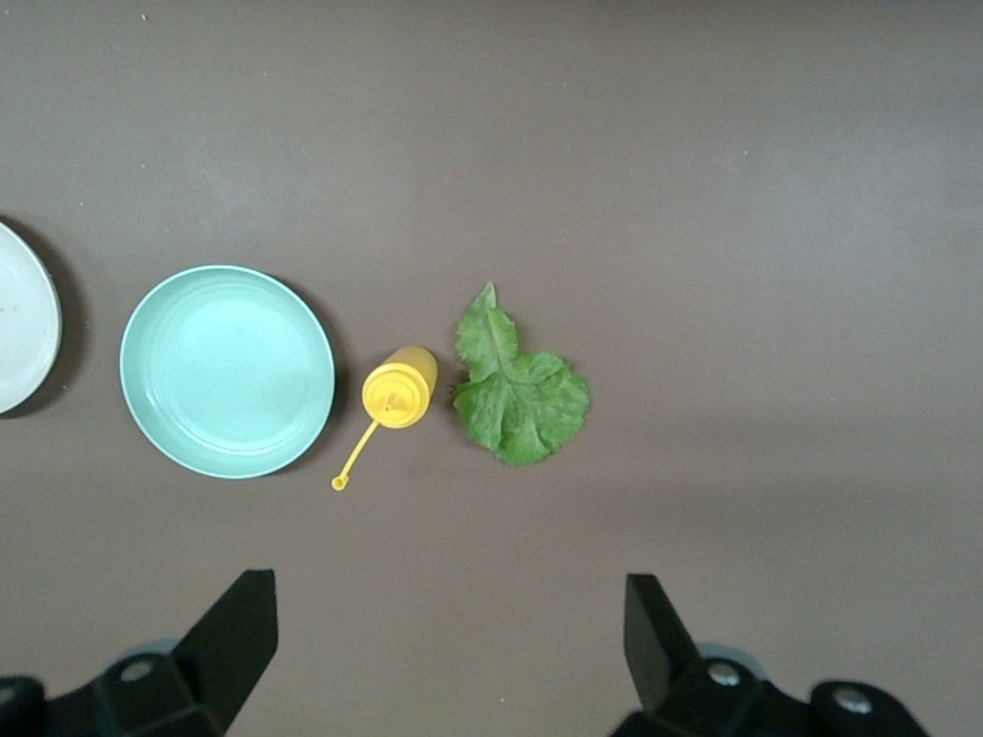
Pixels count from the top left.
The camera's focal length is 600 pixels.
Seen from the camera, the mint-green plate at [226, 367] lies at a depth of 56.1 cm.
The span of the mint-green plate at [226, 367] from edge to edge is 19.7 cm.
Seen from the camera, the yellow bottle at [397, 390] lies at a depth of 41.0 cm.
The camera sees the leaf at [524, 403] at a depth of 55.4 cm.
